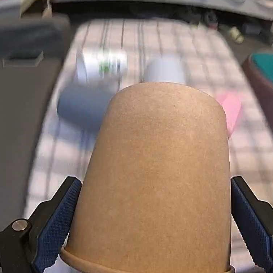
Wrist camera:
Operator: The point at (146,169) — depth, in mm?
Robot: The camera is 88 mm from the point at (146,169).
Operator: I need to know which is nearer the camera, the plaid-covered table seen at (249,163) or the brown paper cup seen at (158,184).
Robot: the brown paper cup
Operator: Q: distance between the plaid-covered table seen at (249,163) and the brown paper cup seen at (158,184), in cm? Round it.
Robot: Around 30 cm, point to point.
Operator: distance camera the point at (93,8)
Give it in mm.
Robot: Approximately 1615 mm.
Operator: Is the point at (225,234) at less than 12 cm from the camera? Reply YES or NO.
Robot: YES
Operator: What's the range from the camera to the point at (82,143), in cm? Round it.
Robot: Maybe 33 cm.
